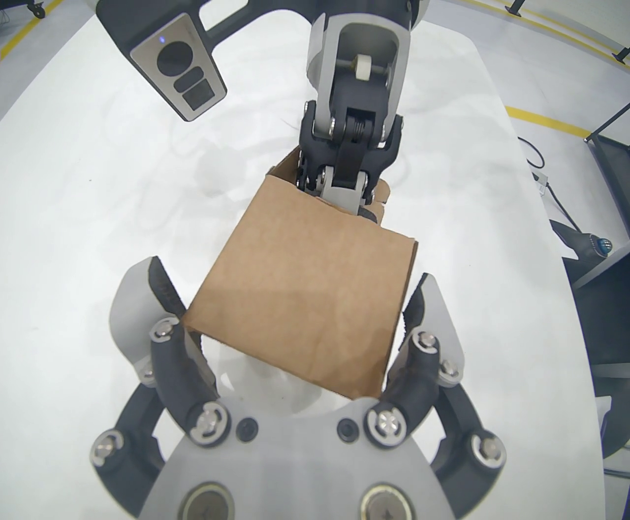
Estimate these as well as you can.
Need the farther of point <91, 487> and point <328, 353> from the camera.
point <91, 487>
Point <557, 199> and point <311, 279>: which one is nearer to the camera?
point <311, 279>
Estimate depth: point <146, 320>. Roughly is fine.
0.08 m
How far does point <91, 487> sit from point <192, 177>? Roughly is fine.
0.22 m
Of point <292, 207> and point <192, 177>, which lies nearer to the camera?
point <292, 207>
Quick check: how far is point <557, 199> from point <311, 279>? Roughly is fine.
1.62 m
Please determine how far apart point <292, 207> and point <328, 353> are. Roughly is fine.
0.06 m
